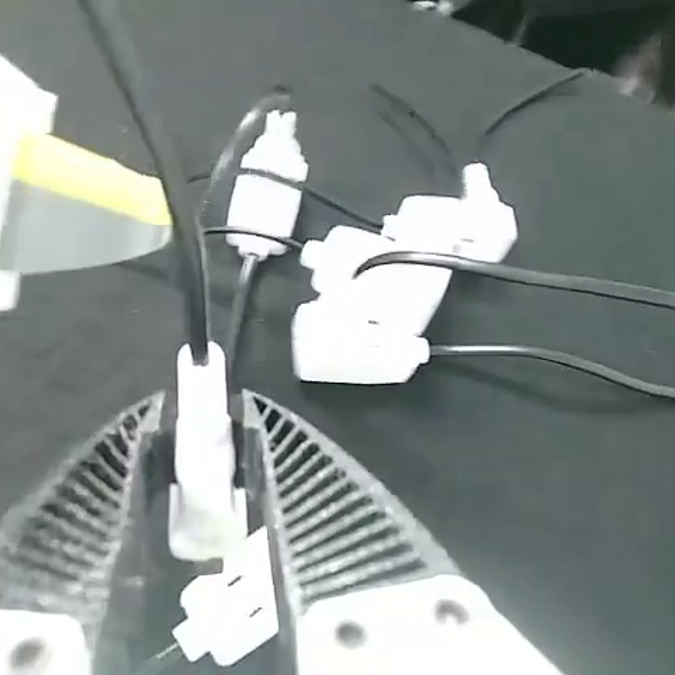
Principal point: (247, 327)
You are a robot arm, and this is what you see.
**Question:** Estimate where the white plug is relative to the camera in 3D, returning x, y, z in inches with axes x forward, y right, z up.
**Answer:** 4.9, -0.3, -1.1

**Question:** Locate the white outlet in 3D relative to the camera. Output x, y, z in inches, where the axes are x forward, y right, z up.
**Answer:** 8.9, -0.3, -4.0

